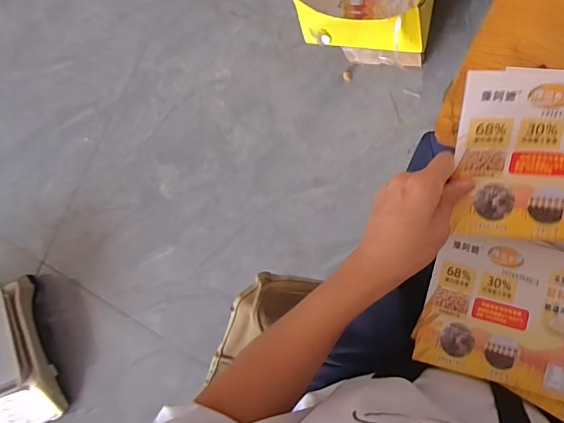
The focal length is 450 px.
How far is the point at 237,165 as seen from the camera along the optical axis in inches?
41.61

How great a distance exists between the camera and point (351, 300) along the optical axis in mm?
356

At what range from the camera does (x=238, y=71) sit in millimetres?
1085

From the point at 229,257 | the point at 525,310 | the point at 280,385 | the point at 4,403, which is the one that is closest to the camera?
the point at 280,385

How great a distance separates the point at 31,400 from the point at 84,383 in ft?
0.357

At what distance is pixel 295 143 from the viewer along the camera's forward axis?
1.006 m

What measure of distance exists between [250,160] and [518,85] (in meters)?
0.766

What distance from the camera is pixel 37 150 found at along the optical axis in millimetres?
1291

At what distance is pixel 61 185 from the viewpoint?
3.998 ft

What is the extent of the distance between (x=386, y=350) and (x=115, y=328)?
33.90 inches

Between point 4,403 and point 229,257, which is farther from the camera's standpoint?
point 4,403

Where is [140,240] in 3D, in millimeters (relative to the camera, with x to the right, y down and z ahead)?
(-331, 69, 1153)

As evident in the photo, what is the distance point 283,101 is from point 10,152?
766 mm

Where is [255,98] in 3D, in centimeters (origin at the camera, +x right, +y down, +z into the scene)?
(-5.6, -26.0, 106.3)

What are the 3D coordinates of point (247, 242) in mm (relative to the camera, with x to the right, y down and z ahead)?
(-72, 68, 1031)

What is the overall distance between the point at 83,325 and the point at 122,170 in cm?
42.0

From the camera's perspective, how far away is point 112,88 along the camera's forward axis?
1.203 metres

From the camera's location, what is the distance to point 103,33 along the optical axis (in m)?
1.220

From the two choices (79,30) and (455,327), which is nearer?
(455,327)

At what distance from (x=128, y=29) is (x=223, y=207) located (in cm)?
53.0

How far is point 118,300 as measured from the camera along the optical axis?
115.7 cm

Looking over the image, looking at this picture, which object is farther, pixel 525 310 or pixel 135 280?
pixel 135 280

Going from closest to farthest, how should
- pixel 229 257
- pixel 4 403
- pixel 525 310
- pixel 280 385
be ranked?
pixel 280 385 < pixel 525 310 < pixel 229 257 < pixel 4 403
